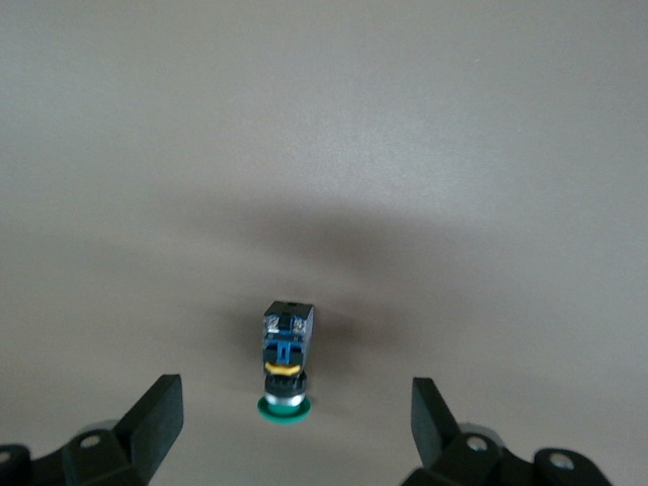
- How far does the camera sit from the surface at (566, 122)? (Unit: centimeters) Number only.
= 25.5
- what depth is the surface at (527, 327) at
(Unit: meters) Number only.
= 0.276
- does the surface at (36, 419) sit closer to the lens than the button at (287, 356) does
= No.
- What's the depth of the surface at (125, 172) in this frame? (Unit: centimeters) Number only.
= 28.7
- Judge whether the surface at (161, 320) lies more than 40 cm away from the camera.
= No.
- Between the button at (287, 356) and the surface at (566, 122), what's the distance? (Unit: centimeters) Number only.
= 23.9
